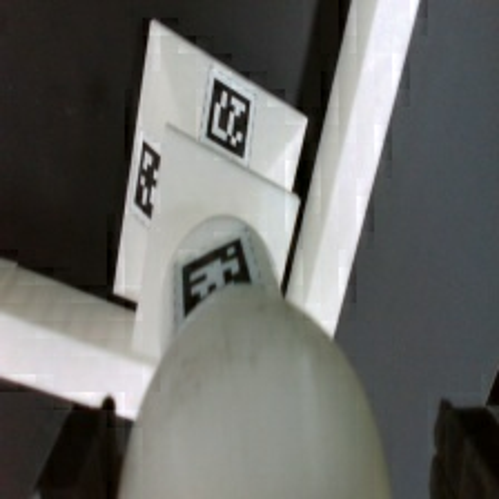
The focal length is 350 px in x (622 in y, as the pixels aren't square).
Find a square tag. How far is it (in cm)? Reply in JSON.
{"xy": [230, 108], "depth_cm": 18.0}
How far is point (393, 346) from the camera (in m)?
0.24
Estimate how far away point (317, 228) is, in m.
0.19
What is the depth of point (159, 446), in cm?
8.1
